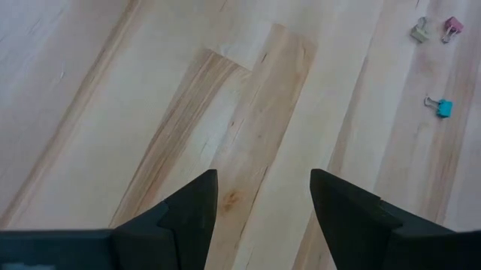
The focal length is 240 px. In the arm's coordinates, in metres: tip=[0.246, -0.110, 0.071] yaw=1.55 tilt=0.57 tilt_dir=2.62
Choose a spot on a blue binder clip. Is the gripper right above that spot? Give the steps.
Blue binder clip: at (443, 105)
Where the gripper would land: (228, 177)
Offset right in the image ≈ 0.202 m
Offset up in the image ≈ 0.065 m
Image right, in the arm's axes = (cos(yaw), sin(yaw)) = (cos(1.55), sin(1.55)) = (0.021, 1.000)
Image up, in the arm's axes = (-sin(yaw), cos(yaw)) = (-1.000, 0.021)
Move = offset right · image right + offset up · image up = 0.202 · (0.021, 1.000) + 0.065 · (-1.000, 0.021) = (-0.061, 0.203) m
Target = tip + move = (0.246, -0.110) + (-0.061, 0.203) = (0.185, 0.093) m
Length of the move = √((-0.061)² + 0.203²) = 0.212 m
Lined up (within 0.02 m)? 0.212 ≥ 0.02, so no
